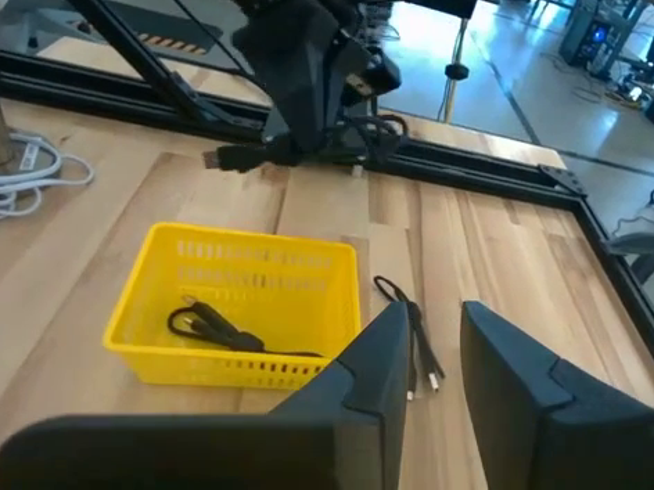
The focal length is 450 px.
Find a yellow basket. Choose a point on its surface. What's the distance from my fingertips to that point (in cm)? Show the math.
Where the fingertips would meet: pixel (439, 320), depth ≈ 10.9 cm
Yellow basket: pixel (277, 281), depth ≈ 37.2 cm
Ahead = object depth - fingertip depth = 37.2 - 10.9 = 26.3 cm
Right of the fingertips ≈ -10.8 cm
Down from the fingertips ≈ 1.3 cm
Straight-line distance = sqrt(ahead^2 + right^2 + down^2) = sqrt(26.3^2 + (-10.8)^2 + 1.3^2) = 28.5 cm
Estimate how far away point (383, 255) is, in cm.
45.8
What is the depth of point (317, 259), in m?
0.366
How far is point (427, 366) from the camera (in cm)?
36.6
